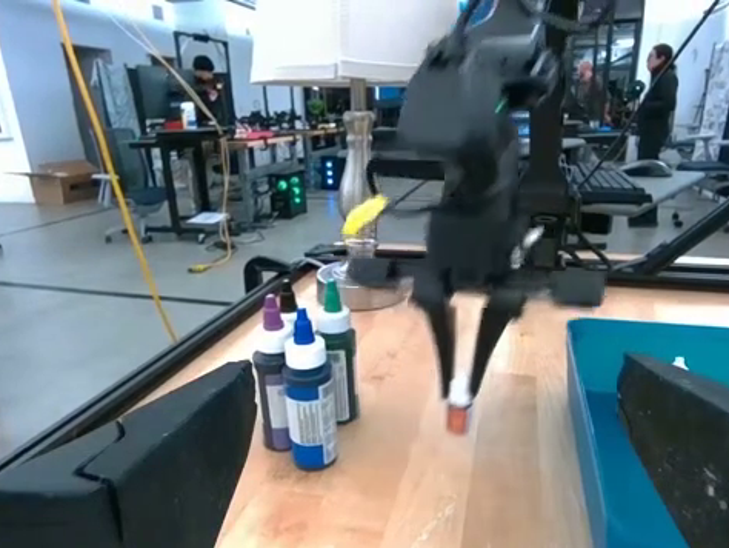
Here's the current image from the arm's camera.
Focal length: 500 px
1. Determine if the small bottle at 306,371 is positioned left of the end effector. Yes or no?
Yes
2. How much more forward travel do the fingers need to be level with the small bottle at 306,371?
Approx. 19.5 cm
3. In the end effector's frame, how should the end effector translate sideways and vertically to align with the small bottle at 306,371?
Left: 6.4 cm and down: 11.4 cm
